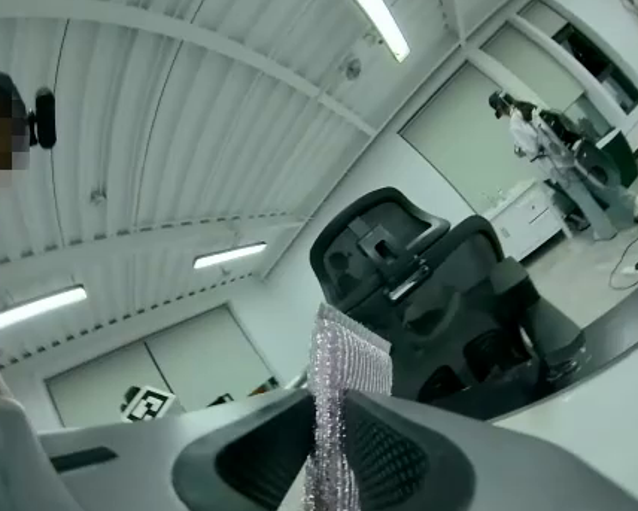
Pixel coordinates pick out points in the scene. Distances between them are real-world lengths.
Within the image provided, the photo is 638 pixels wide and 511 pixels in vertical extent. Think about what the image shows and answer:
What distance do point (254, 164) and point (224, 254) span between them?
1.207 meters

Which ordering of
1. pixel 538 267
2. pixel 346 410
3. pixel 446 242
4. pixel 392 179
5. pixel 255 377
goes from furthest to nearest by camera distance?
pixel 255 377 > pixel 392 179 > pixel 538 267 > pixel 446 242 > pixel 346 410

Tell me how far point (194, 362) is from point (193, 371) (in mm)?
161

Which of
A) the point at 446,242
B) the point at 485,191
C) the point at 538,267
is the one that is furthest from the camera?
the point at 485,191

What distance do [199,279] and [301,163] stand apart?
2.575 meters

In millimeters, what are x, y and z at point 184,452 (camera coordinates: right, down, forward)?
(-38, 52, 43)

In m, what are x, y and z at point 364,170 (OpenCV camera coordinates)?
(0.712, -1.370, 3.487)

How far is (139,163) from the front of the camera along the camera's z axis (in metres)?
1.542

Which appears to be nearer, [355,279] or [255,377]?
[355,279]

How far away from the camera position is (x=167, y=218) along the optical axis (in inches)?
88.20

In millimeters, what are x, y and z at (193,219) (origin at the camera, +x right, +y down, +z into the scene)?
(-1512, -450, 2551)

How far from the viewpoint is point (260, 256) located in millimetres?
4527

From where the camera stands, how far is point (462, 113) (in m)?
2.576

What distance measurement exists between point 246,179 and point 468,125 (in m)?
3.041

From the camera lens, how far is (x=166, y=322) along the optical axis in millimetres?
3378

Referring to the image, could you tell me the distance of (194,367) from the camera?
3.342 m

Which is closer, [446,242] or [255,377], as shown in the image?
[446,242]

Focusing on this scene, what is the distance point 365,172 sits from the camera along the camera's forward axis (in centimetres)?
347.6

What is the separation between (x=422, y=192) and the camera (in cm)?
305.2

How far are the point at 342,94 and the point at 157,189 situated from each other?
2185 millimetres

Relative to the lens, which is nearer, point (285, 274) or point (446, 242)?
point (446, 242)

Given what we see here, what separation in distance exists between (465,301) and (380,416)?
49.9 centimetres

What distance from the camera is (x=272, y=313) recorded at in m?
4.662
